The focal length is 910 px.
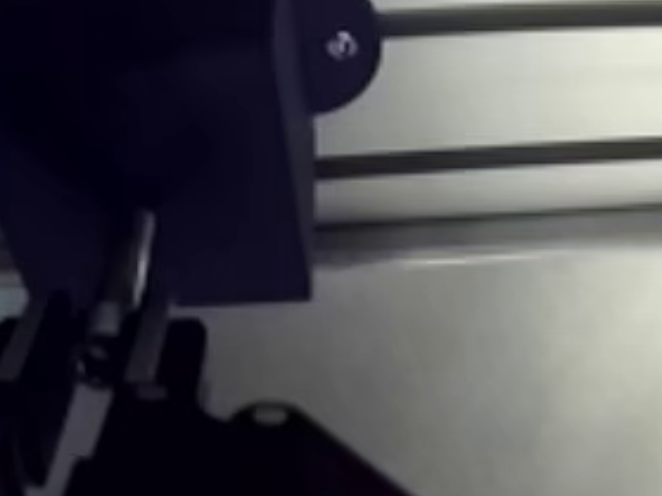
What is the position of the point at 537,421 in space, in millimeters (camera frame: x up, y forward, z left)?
(-71, 363, -85)

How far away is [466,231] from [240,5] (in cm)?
13.2

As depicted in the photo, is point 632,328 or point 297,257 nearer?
point 297,257

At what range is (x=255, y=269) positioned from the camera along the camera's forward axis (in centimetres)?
22.2

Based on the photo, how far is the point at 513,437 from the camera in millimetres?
370

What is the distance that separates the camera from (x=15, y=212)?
0.208m

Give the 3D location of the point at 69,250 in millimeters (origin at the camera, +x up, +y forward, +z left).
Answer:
(-1, 216, 64)

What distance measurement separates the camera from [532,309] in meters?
0.318

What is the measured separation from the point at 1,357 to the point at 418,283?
0.598ft

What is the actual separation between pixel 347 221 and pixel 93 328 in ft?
0.481

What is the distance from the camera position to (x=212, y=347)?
0.337 metres

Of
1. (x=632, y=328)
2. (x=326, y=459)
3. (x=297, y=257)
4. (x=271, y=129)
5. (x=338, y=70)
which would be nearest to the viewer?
(x=326, y=459)

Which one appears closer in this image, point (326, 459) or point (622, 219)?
point (326, 459)

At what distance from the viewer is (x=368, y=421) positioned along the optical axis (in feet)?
1.190

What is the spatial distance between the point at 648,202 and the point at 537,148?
4.7cm

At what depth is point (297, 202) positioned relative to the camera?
0.210 meters

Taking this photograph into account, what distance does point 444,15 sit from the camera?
0.842 ft

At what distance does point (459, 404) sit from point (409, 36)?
0.521 ft

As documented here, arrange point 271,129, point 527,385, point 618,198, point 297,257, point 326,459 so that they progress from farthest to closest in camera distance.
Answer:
point 527,385 → point 618,198 → point 297,257 → point 271,129 → point 326,459

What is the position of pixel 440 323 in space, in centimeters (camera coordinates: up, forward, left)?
(-2.7, 32.4, -3.9)

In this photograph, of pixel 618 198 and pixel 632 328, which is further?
pixel 632 328

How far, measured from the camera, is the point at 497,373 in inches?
13.46

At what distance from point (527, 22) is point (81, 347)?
162 millimetres
